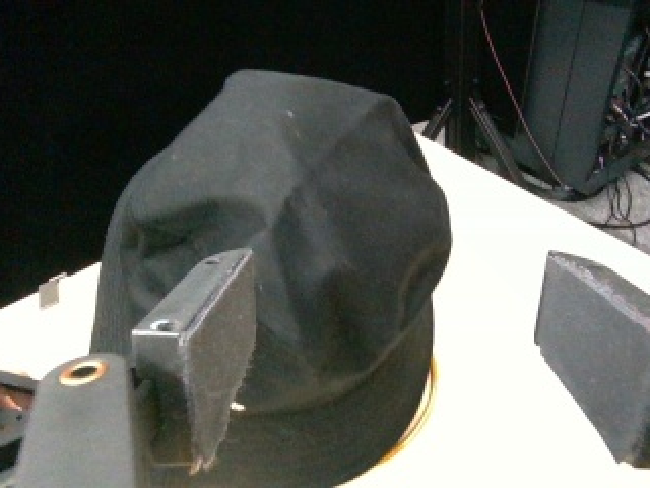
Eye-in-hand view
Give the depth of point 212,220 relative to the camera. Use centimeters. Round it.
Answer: 19 cm
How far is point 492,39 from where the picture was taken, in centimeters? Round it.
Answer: 131 cm
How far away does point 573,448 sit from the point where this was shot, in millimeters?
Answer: 299 mm
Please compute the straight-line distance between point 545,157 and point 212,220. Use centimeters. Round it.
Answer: 145 cm
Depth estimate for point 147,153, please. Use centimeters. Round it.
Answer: 114 cm
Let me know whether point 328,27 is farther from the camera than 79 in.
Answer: No
